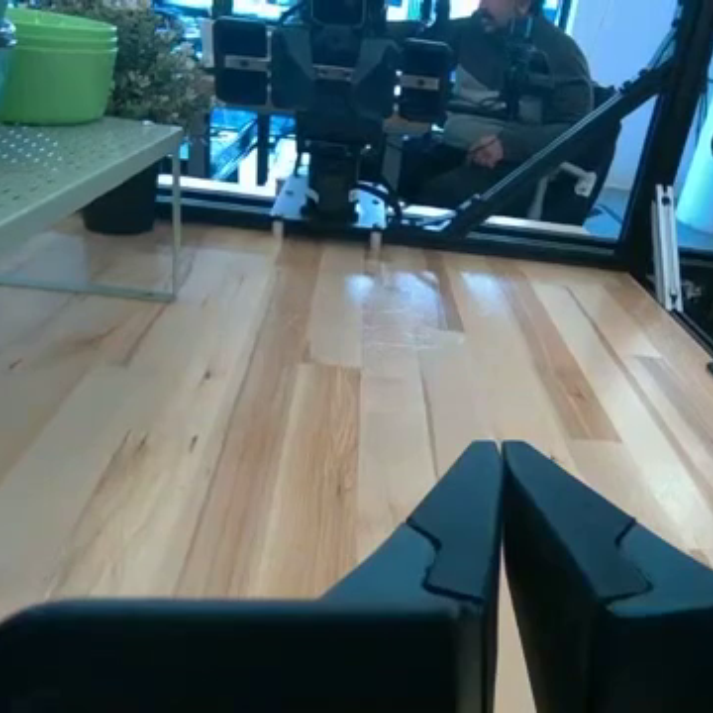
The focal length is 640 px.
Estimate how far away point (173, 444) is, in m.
0.357
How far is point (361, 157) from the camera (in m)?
0.698
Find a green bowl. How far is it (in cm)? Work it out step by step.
Location: (58, 86)
Edge pixels: (52, 123), (56, 50)
Size in pixels = √((56 - 52)² + (123 - 50)²) = 73 px
Real size ≈ 4.4 cm
Depth = focal length · real size / size in pixels = 640 · 4.4 / 73 = 38.6 cm
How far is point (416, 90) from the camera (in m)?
0.538
